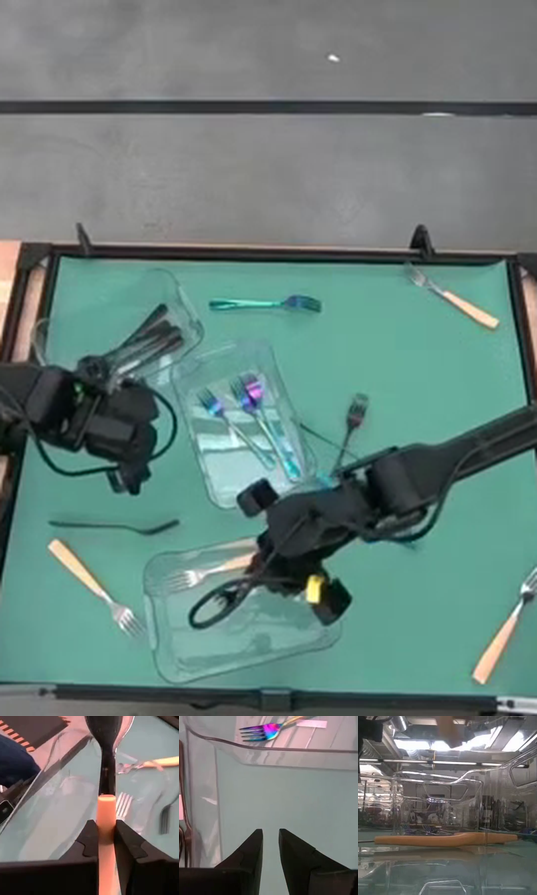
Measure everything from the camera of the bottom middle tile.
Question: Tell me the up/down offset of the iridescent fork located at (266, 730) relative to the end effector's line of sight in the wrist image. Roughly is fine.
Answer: 0.08 m up

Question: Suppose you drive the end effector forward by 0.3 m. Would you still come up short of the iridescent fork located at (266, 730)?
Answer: no

